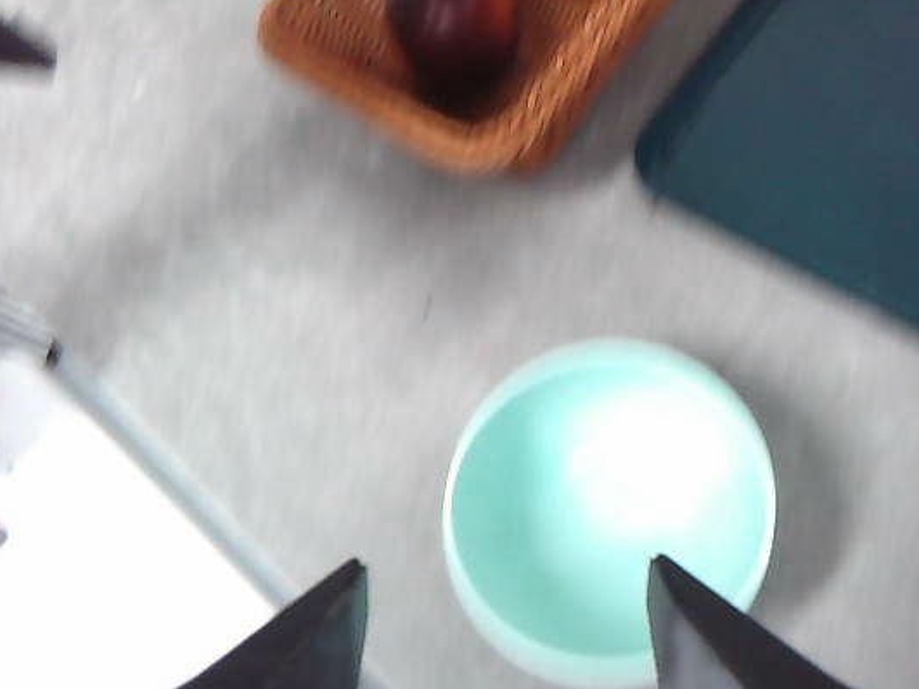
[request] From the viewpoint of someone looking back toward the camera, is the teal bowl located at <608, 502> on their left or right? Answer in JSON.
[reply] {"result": "left"}
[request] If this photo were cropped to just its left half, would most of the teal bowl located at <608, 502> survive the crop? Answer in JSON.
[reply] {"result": "no"}
